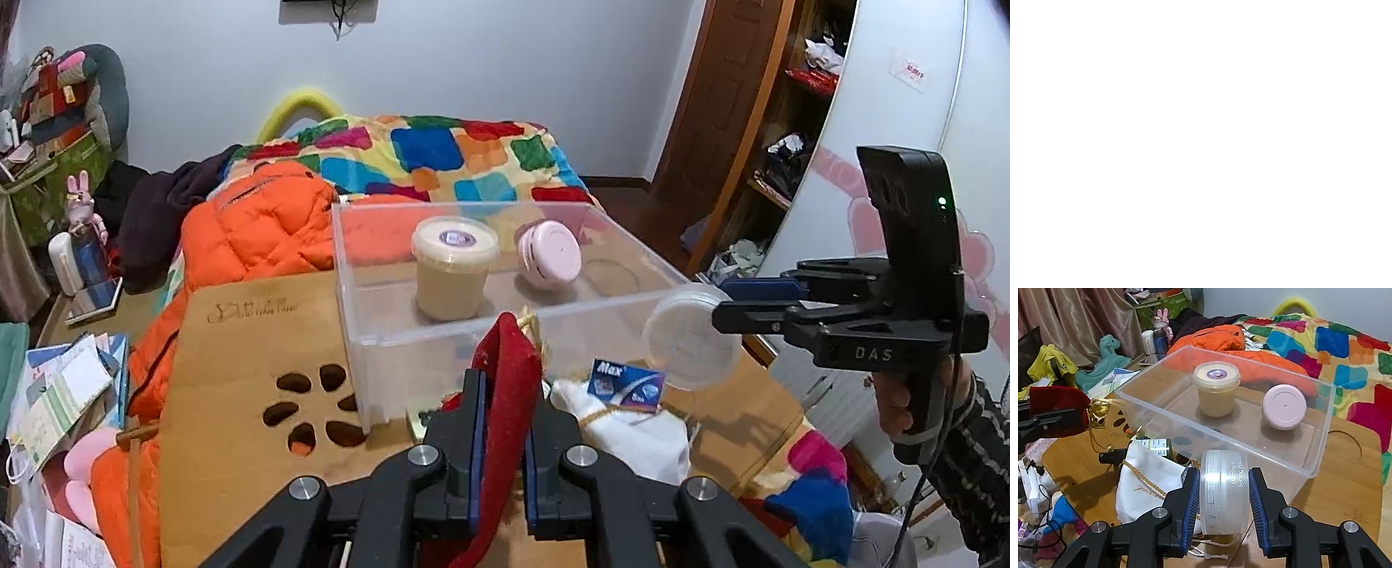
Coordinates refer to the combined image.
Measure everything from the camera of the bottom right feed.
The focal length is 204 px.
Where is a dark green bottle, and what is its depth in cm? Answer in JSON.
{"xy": [1156, 443], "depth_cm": 22.4}
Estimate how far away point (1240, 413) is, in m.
0.320
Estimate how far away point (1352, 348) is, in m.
0.625
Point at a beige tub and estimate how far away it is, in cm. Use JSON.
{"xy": [1216, 393], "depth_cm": 27.2}
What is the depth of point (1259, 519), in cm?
8.3
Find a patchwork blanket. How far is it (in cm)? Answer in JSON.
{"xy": [1357, 363], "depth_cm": 60.0}
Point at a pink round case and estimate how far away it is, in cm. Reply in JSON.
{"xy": [1284, 407], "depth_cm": 26.0}
